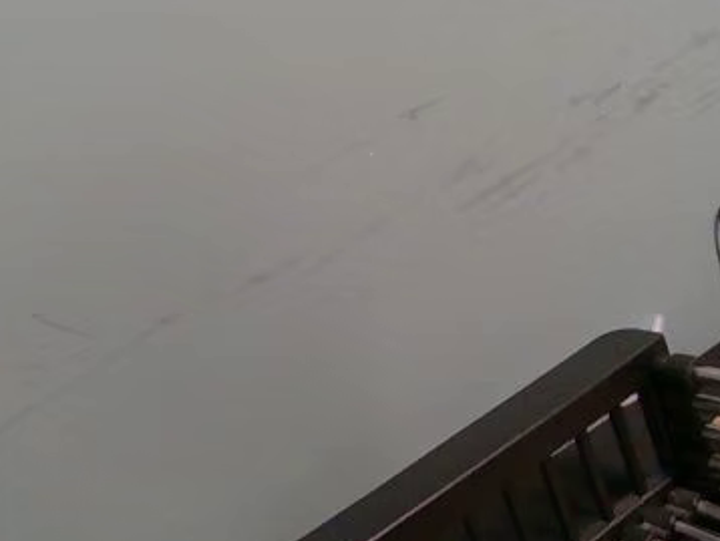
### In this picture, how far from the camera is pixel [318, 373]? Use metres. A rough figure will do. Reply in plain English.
The camera is separated from pixel [318, 373] by 0.47 metres.

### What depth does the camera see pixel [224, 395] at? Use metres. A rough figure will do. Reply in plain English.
Pixel [224, 395] sits 0.45 metres from the camera.

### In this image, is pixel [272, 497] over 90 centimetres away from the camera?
no

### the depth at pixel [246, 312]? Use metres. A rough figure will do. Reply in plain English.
The range from the camera to pixel [246, 312] is 0.44 metres.

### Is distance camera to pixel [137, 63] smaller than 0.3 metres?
no

